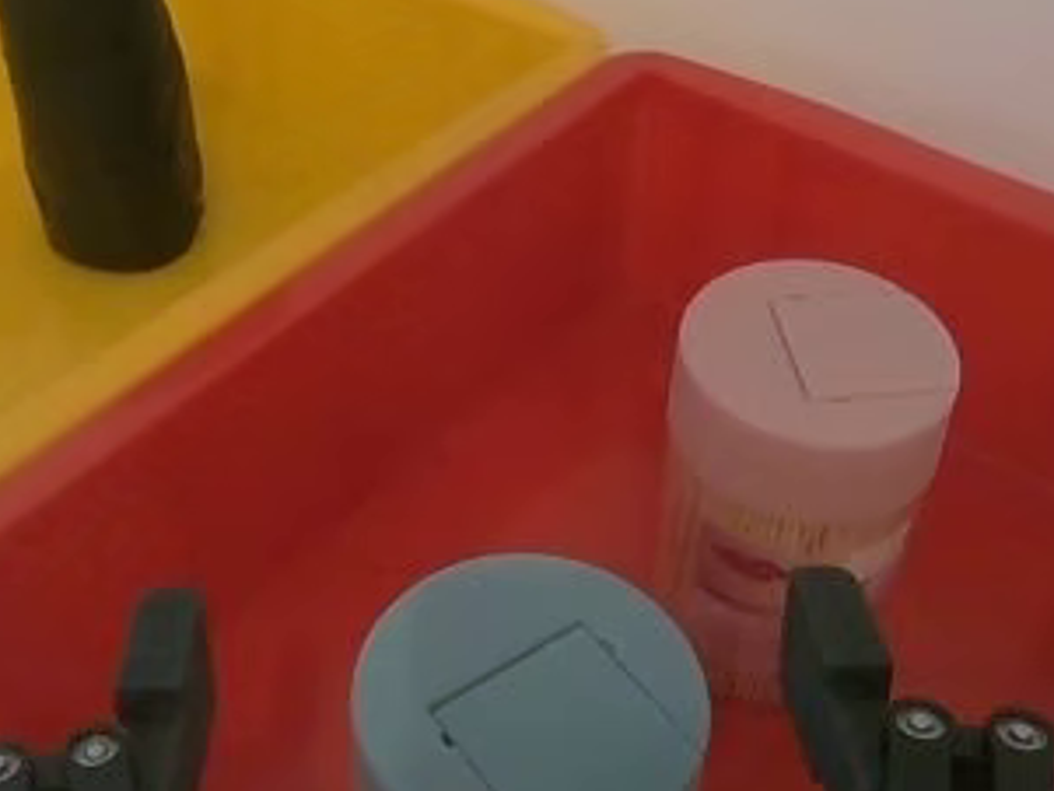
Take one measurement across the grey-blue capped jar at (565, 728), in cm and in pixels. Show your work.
Physical size ≈ 4.8 cm
Edge pixels: (351, 728), (709, 728)
Size in pixels = 709 - 351 = 358 px
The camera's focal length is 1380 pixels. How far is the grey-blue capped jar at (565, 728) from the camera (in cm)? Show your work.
Distance from the camera = focal length × physical size / size in pixels = 1380 × 4.8 / 358 = 18.5 cm
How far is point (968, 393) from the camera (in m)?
0.324
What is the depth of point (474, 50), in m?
0.372
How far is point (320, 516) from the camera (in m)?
0.308
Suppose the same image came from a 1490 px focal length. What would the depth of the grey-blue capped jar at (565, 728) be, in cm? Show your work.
Distance from the camera = focal length × physical size / size in pixels = 1490 × 4.8 / 358 = 20.0 cm
